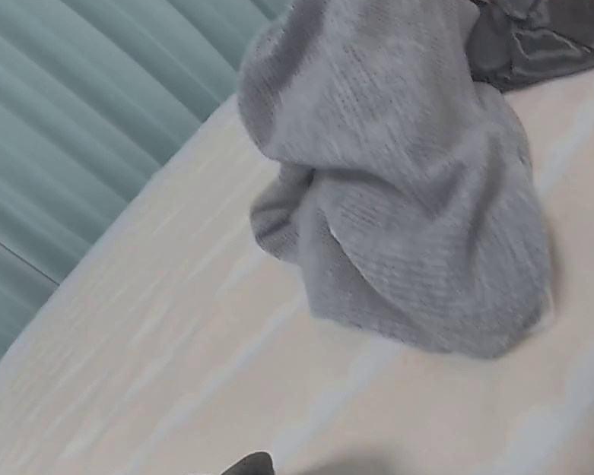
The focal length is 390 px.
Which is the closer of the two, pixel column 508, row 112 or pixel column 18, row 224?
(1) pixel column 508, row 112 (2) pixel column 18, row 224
(1)
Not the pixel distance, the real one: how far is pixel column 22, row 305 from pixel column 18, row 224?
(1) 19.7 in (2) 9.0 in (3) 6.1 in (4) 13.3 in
(4)
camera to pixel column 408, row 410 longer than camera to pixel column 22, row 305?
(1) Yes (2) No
(2)
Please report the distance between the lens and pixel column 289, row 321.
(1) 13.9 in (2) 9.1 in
(2)
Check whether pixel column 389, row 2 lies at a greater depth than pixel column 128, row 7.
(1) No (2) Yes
(1)
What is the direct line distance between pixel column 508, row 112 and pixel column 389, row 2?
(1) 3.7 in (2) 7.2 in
(1)
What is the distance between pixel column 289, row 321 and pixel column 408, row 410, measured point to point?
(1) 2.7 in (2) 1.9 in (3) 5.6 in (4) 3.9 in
(4)
